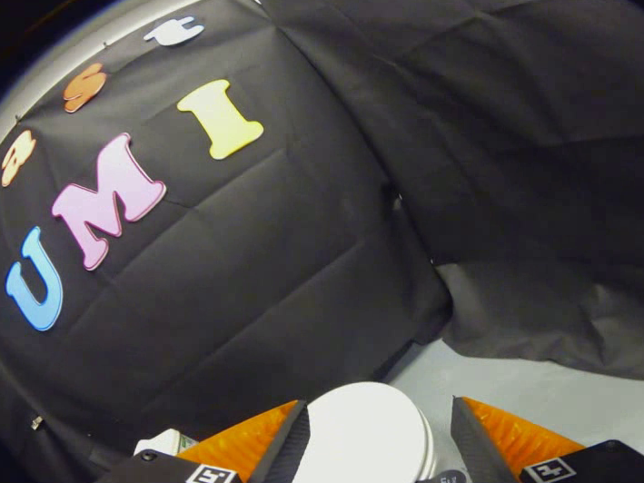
What is the depth value of the spot at pixel (618, 316) in cm?
Answer:
I'd say 39.1 cm.
Would you say the spot at pixel (351, 370) is behind the spot at pixel (160, 317), depth-wise, from the camera's view?
Answer:
Yes
Which is closer to where the photo was taken from, the spot at pixel (450, 374) or the spot at pixel (597, 276)?
Answer:
The spot at pixel (597, 276), I think.
